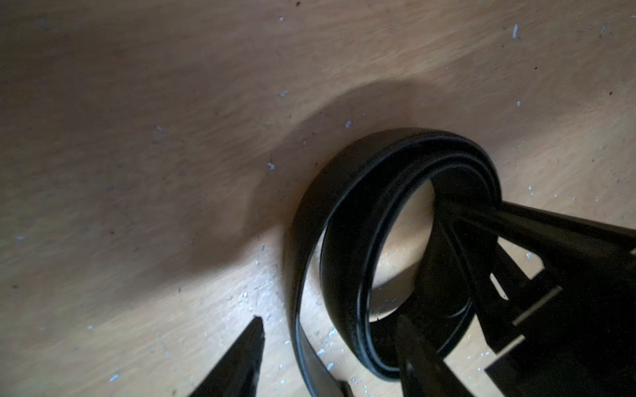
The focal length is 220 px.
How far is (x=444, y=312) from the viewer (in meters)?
0.153

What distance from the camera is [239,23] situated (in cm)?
9.4

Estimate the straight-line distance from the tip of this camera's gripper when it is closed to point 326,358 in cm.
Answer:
8.2

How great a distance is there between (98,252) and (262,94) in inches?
3.74

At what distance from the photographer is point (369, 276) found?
10.0cm

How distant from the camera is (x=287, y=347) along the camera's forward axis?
0.141 metres

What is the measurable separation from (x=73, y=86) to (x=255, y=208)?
78 millimetres

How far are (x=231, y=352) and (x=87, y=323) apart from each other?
0.257ft

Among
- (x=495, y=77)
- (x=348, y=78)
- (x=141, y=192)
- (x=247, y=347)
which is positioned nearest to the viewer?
(x=247, y=347)

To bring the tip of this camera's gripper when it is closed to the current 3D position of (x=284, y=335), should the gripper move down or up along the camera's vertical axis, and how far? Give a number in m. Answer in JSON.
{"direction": "down", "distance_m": 0.029}

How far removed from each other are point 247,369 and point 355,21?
0.487ft

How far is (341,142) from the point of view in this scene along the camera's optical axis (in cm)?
12.4

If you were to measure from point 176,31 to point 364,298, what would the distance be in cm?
13.0

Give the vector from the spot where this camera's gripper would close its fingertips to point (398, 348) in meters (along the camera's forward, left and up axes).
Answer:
(-0.019, -0.027, 0.002)

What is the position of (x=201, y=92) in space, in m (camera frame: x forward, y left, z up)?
(0.094, 0.051, 0.042)

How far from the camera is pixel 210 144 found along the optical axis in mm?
100

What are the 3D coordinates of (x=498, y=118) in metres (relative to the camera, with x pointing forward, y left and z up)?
(0.168, -0.134, 0.057)

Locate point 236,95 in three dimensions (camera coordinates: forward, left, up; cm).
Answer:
(10.0, 3.8, 4.3)

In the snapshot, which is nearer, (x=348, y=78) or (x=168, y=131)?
(x=168, y=131)

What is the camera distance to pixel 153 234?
9.9 centimetres

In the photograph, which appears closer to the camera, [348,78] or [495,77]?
[348,78]

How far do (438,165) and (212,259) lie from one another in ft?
0.398

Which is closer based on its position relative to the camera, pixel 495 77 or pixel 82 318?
pixel 82 318

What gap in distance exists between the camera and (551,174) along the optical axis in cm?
21.4

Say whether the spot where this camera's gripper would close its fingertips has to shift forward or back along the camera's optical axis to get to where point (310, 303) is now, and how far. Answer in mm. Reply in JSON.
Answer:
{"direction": "forward", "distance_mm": 45}

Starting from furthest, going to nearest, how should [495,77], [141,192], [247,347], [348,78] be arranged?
[495,77]
[348,78]
[141,192]
[247,347]

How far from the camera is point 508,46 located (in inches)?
6.16
